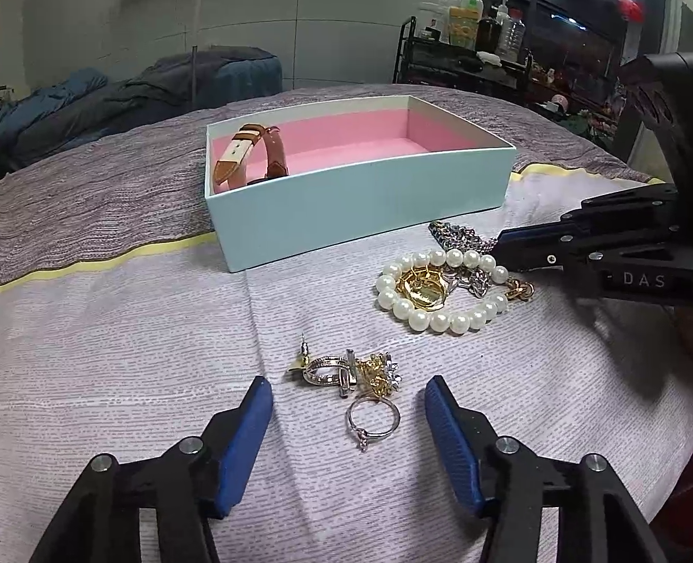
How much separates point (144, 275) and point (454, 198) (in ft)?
0.658

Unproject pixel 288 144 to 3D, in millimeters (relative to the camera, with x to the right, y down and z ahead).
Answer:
(-53, -127, 278)

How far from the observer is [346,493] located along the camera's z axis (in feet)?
0.297

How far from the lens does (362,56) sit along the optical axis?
1179 millimetres

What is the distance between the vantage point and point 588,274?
0.119 m

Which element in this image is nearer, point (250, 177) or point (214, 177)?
point (214, 177)

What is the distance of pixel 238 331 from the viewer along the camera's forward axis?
0.142 meters

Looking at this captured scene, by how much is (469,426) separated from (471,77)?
94.0 cm

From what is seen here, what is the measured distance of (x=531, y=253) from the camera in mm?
155

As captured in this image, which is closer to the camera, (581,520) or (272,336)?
(581,520)

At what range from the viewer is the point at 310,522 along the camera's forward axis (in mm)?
83

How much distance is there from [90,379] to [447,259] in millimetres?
190

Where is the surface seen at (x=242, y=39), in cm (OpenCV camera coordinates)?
(-48.3, -114.3, 115.4)

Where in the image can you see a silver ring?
[373,417]

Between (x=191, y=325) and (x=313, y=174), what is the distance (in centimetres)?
9.5

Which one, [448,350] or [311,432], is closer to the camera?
[311,432]

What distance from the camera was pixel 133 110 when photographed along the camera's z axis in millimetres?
725

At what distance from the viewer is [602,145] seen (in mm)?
1677
